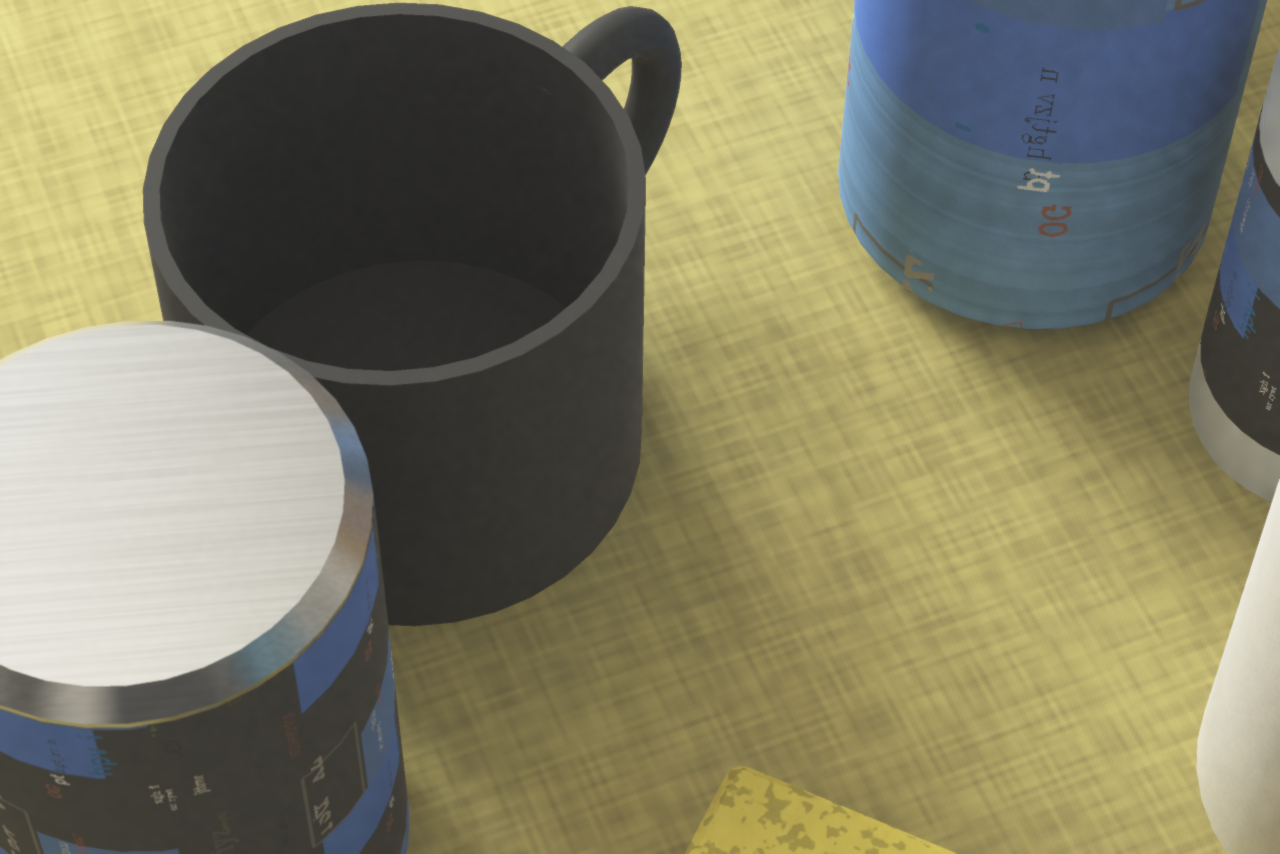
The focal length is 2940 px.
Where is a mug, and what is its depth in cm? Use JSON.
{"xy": [434, 256], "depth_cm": 60.4}
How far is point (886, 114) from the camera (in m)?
0.570
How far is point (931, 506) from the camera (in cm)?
57.5
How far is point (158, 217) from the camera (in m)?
0.517
